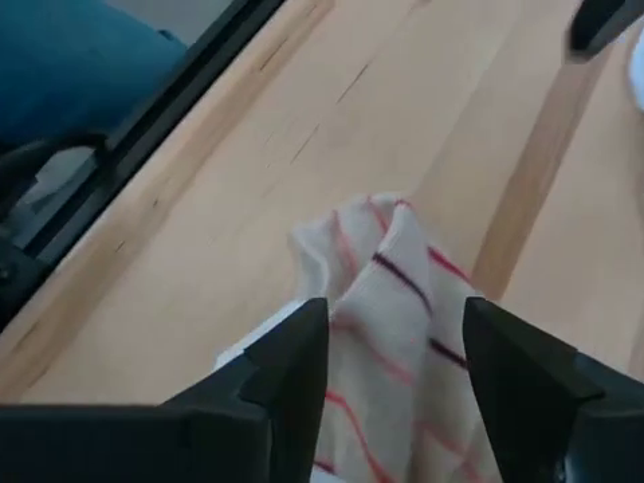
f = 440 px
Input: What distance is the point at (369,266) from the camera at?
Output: 127 mm
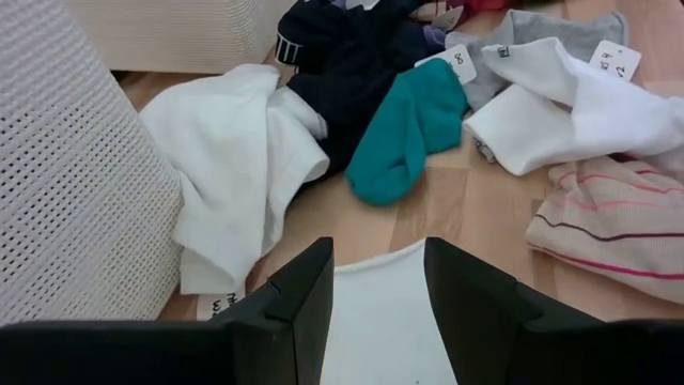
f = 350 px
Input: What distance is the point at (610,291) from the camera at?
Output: 190 mm
